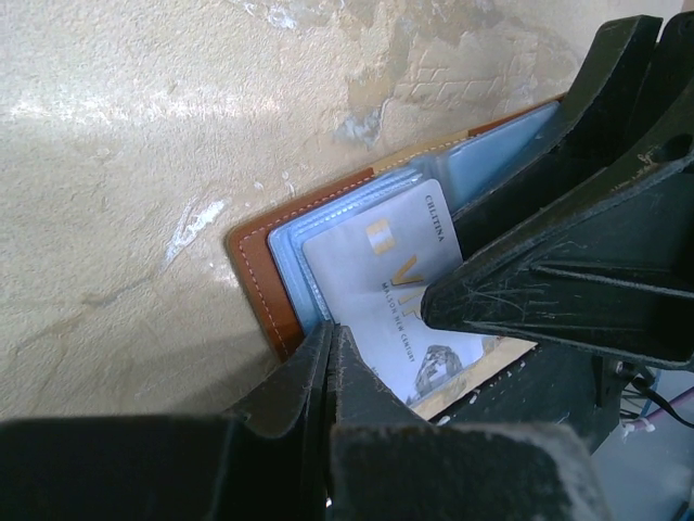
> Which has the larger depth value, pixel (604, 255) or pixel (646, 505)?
pixel (646, 505)
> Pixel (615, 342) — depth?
approximately 0.130 m
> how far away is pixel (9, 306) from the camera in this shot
approximately 0.099 m
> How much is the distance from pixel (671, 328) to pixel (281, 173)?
approximately 0.130 m
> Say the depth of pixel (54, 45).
approximately 0.096 m
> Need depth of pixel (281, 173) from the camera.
approximately 0.136 m
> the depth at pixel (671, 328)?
approximately 0.127 m
